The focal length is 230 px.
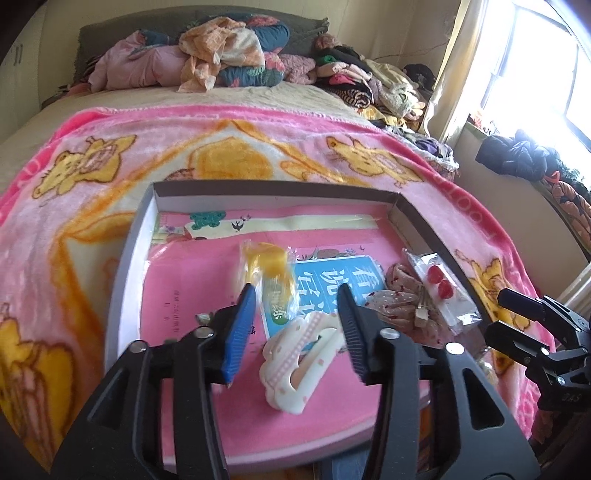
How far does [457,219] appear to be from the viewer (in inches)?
14.35

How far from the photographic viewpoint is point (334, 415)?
11.5 cm

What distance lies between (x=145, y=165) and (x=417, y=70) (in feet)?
7.183

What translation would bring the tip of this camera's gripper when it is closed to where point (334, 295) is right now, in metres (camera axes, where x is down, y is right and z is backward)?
(0.016, 0.033, -0.053)

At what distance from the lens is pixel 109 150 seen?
0.903ft

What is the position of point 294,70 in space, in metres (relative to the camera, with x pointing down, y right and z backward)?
(-1.060, -0.005, -1.190)

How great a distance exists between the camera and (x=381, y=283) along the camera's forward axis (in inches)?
8.10

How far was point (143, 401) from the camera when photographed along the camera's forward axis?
0.133 ft

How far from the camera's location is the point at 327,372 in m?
0.137

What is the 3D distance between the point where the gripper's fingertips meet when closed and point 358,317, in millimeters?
52

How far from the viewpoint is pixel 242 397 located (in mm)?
114

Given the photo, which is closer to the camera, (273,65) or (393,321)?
(393,321)

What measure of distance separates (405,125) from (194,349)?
1839 millimetres

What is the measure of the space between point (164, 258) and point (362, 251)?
19.3 centimetres

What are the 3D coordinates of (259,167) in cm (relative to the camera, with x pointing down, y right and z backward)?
(-9.8, -5.2, -31.9)

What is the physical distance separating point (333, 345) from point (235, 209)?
166mm

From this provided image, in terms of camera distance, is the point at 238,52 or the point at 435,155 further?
the point at 435,155

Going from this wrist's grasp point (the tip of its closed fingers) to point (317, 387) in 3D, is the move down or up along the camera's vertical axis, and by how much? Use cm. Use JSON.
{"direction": "down", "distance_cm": 6.8}

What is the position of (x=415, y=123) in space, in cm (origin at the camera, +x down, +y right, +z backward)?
(-86.2, 93.1, -143.2)

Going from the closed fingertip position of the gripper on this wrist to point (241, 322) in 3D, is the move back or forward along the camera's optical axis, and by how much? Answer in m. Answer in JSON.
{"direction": "back", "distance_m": 0.042}

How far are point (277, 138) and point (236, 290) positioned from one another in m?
0.340

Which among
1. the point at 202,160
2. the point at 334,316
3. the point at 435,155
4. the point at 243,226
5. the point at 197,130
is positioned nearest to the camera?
the point at 334,316

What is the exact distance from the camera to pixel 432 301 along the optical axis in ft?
0.540

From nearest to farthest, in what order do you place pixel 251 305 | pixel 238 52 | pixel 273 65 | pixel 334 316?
pixel 251 305, pixel 334 316, pixel 238 52, pixel 273 65

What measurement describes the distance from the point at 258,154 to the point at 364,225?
201 mm

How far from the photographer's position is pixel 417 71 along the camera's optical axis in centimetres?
139.5
